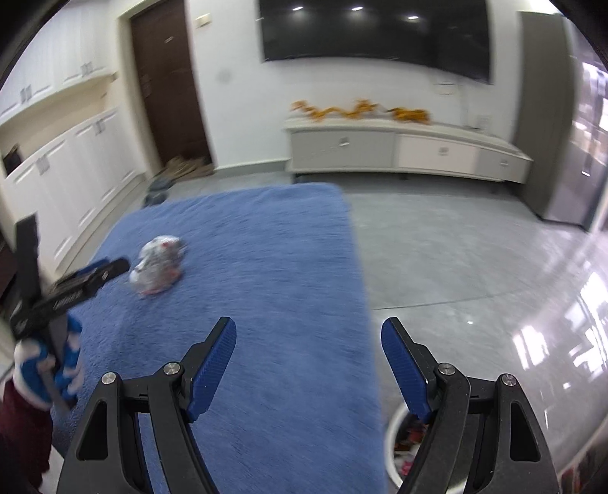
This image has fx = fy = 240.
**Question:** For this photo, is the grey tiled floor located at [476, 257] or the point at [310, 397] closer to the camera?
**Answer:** The point at [310, 397].

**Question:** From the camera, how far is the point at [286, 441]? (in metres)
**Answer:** 0.163 meters.

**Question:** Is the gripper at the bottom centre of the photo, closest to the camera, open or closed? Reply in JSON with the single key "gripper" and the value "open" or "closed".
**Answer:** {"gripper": "open"}

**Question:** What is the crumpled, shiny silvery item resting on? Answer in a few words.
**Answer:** a blue cloth-covered surface

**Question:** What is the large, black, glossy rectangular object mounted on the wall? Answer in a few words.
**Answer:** a television

